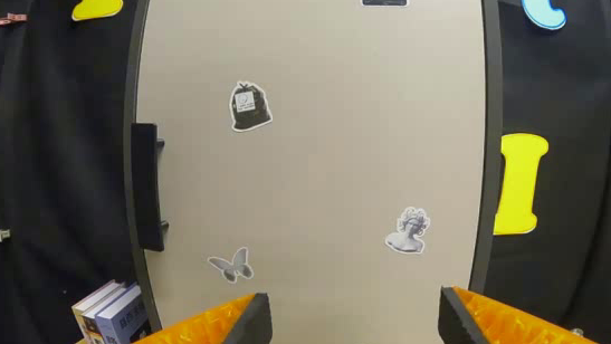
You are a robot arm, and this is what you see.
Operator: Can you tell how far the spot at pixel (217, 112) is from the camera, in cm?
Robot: 30 centimeters
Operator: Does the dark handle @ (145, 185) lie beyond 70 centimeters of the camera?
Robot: No
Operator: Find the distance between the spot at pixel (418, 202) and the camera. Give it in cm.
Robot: 28 centimeters
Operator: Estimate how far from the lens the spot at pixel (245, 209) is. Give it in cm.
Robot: 31 centimeters
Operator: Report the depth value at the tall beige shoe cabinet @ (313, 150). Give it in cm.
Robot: 29 centimeters
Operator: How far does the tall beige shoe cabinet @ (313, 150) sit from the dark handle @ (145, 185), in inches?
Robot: 6 inches
